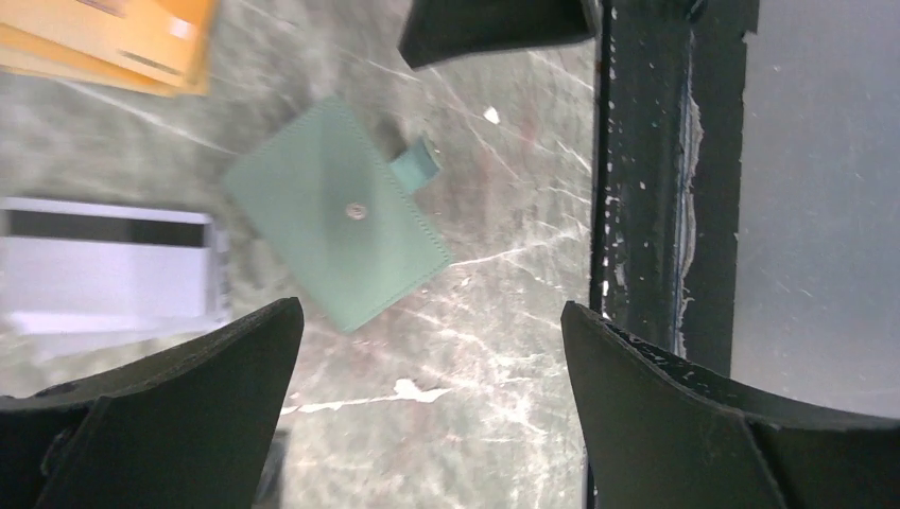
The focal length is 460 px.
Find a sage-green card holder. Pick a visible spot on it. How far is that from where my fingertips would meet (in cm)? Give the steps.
Where the fingertips would meet: pixel (430, 311), depth ≈ 14.9 cm
Sage-green card holder: pixel (316, 188), depth ≈ 22.5 cm
Ahead = object depth - fingertip depth = 22.5 - 14.9 = 7.6 cm
Right of the fingertips ≈ -5.9 cm
Down from the fingertips ≈ -5.1 cm
Total distance = sqrt(ahead^2 + right^2 + down^2) = sqrt(7.6^2 + (-5.9)^2 + (-5.1)^2) = 10.9 cm
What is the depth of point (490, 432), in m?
0.303
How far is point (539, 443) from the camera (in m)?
0.315
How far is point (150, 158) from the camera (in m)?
0.230
